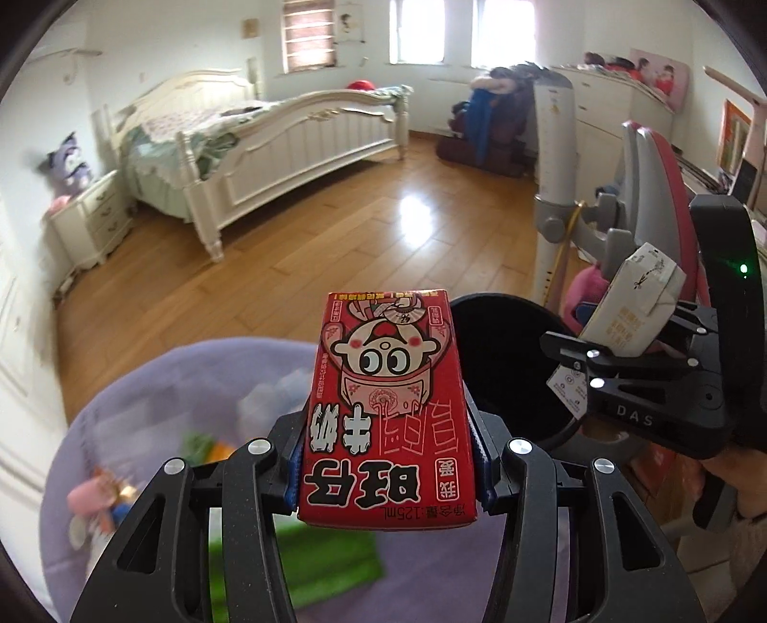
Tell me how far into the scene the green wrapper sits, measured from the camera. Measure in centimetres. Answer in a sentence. Along the camera's viewing axis, the green wrapper is 13.5 centimetres out.
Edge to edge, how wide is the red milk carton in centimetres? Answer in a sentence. Side to side, the width of the red milk carton is about 5.1 centimetres.
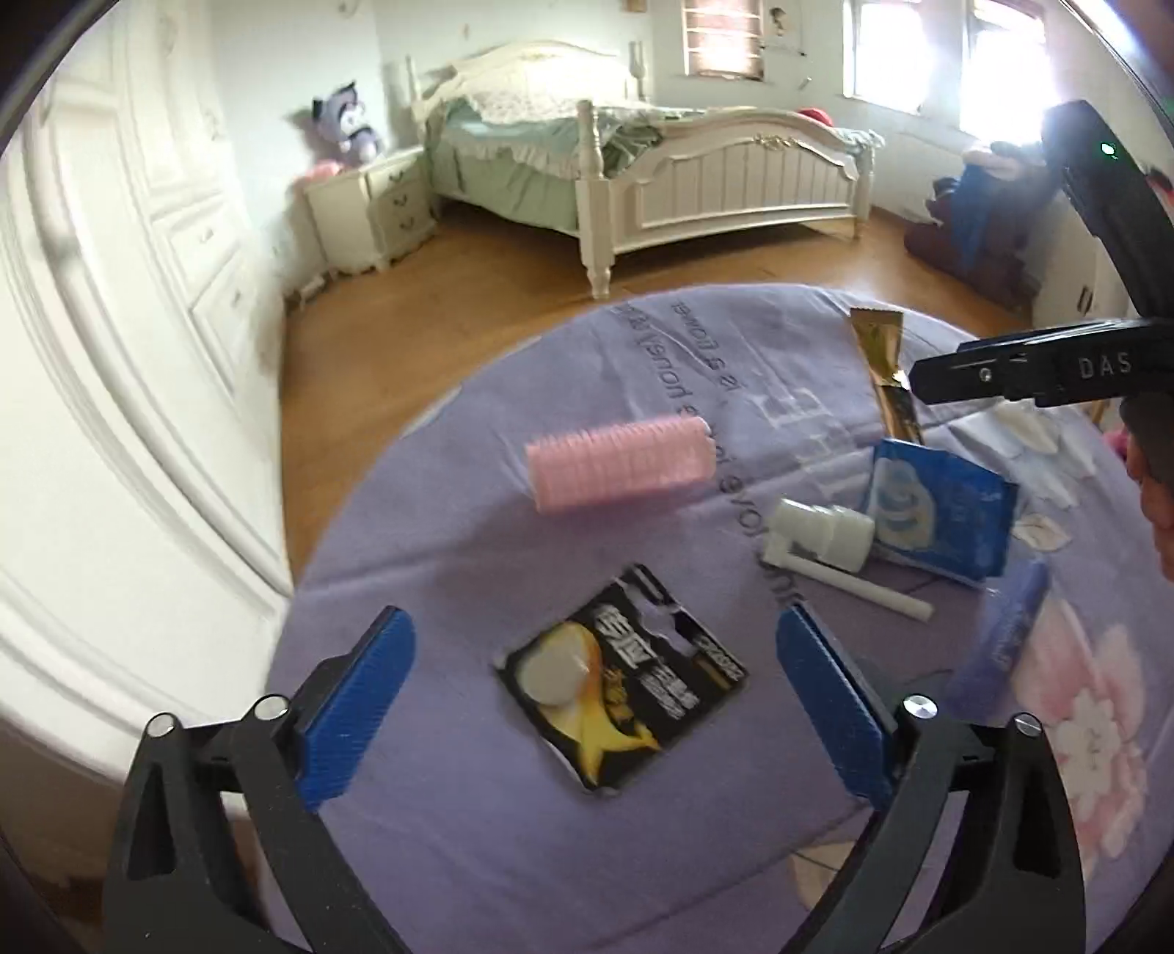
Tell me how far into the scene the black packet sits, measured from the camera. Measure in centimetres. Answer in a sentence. Along the camera's viewing axis, the black packet is 13.3 centimetres out.
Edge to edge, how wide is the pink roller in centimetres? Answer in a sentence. Side to side, the width of the pink roller is about 2.8 centimetres.
